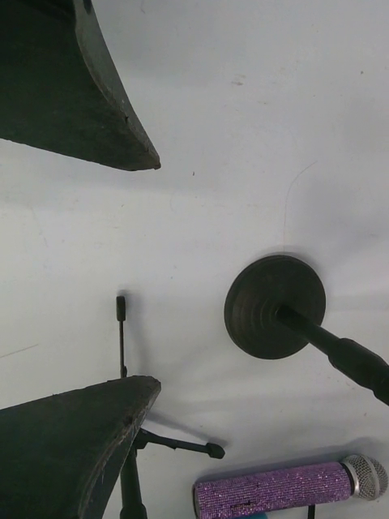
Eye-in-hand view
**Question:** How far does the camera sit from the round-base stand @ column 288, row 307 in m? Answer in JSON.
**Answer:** {"answer_m": 0.34}

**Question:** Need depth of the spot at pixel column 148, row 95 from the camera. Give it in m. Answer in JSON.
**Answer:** {"answer_m": 0.30}

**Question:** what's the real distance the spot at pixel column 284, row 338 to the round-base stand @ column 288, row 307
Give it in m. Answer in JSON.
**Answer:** {"answer_m": 0.04}

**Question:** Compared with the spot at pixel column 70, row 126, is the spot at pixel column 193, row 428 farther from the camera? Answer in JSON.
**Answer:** {"answer": true}

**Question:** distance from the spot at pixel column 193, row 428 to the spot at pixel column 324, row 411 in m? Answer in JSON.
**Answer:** {"answer_m": 0.16}

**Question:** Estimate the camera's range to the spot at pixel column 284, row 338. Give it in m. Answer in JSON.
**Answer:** {"answer_m": 0.36}

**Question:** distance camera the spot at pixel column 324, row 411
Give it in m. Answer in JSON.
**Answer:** {"answer_m": 0.41}

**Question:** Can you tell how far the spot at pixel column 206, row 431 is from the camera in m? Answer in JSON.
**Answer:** {"answer_m": 0.37}

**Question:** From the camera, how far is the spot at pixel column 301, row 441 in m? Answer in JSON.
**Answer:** {"answer_m": 0.41}

